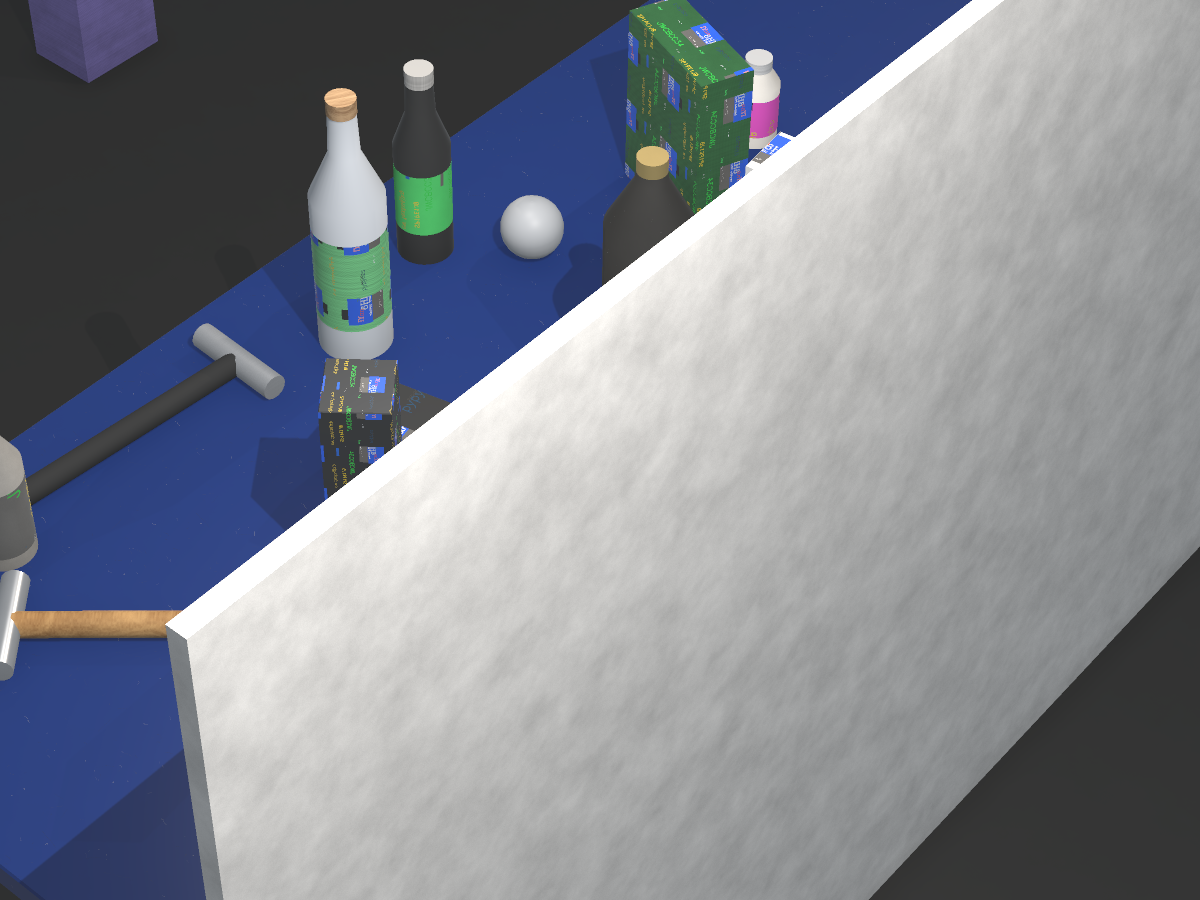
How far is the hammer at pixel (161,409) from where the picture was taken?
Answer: 2.59 m.
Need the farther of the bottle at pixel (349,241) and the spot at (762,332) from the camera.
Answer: The bottle at pixel (349,241).
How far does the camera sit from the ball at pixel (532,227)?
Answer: 2.74 m.
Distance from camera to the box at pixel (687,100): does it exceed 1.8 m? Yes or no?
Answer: Yes.
